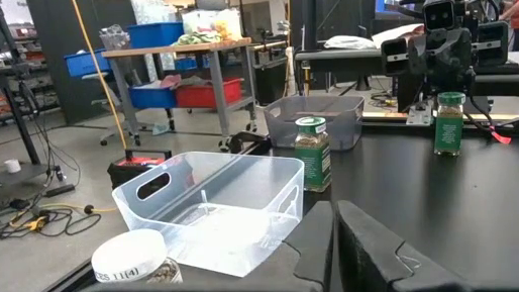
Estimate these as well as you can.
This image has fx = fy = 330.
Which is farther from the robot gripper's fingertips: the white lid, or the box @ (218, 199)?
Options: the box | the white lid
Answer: the box
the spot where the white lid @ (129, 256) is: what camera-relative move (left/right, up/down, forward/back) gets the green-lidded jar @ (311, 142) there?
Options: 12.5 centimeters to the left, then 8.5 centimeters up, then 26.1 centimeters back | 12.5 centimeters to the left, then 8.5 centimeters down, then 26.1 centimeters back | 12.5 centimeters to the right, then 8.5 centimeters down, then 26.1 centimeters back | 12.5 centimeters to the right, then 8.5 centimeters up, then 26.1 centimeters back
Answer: 12.5 centimeters to the left, then 8.5 centimeters down, then 26.1 centimeters back
